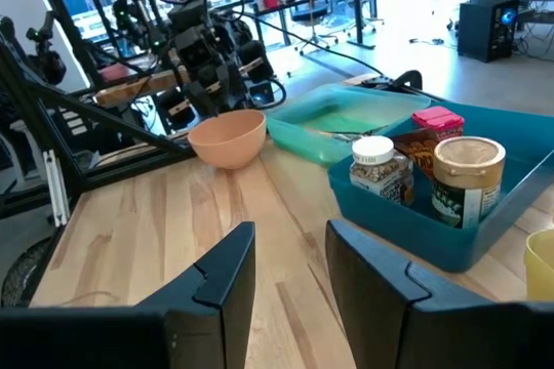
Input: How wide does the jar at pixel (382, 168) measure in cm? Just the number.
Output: 7.0
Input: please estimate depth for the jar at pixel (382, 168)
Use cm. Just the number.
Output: 36.1
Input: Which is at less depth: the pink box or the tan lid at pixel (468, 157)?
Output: tan lid
